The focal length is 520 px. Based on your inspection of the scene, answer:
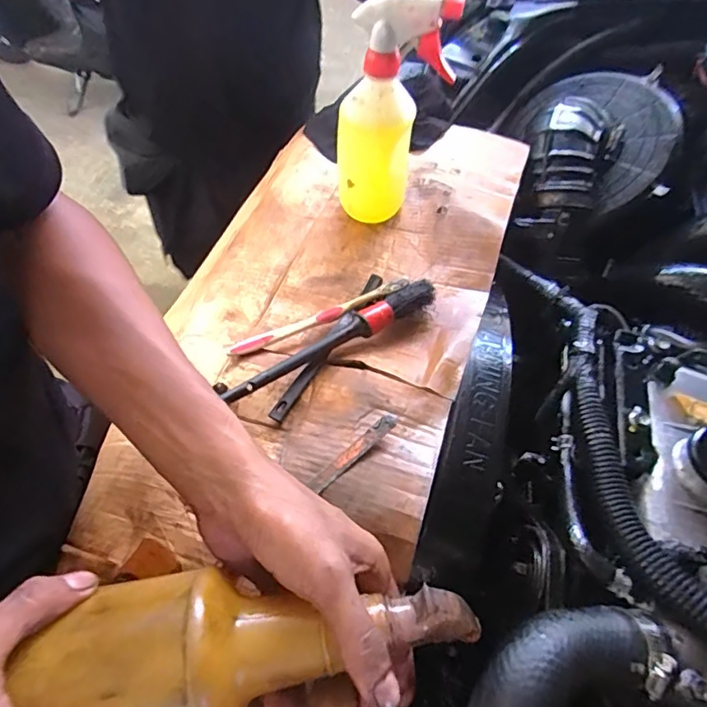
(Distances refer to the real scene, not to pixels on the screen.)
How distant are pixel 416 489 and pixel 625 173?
563 millimetres

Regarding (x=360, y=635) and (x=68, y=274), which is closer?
(x=360, y=635)

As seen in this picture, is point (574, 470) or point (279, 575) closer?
point (279, 575)

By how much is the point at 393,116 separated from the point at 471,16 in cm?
49.2

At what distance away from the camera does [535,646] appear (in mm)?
329

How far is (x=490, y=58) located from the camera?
2.442ft

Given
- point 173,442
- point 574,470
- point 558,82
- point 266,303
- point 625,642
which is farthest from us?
point 558,82

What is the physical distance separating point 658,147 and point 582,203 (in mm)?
162

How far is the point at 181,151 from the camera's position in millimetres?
971

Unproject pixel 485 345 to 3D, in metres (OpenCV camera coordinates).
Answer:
(0.118, -0.008, 0.477)

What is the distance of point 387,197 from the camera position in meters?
0.517

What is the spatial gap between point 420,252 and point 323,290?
11.2cm

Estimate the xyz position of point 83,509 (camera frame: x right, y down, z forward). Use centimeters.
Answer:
(-22.9, 13.2, 43.2)

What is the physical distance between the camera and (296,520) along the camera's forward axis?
11.12 inches

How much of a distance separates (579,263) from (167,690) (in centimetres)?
57.5

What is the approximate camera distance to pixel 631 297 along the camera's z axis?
0.679m

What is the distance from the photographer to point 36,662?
0.255 meters

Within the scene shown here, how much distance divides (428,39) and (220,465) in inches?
14.54

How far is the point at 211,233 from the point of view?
1054 mm

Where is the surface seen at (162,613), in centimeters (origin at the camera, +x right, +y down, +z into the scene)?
(-10.0, 13.6, 27.1)

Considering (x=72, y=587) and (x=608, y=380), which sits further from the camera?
(x=608, y=380)

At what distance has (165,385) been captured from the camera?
0.316 metres

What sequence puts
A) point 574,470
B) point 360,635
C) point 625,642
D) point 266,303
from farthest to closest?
point 266,303
point 574,470
point 625,642
point 360,635
